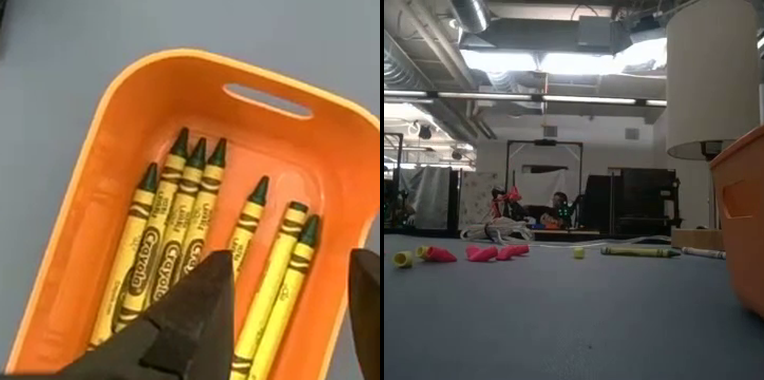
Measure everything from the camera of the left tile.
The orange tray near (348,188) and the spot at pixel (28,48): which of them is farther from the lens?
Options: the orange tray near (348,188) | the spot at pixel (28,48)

the spot at pixel (28,48)

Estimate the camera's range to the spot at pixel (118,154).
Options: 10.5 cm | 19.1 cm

19.1 cm

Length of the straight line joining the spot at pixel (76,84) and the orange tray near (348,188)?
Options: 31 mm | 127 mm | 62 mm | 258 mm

127 mm

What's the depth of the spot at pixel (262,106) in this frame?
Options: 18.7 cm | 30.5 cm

18.7 cm

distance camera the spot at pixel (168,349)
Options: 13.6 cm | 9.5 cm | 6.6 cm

6.6 cm

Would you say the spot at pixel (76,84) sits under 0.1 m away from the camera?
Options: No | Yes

No

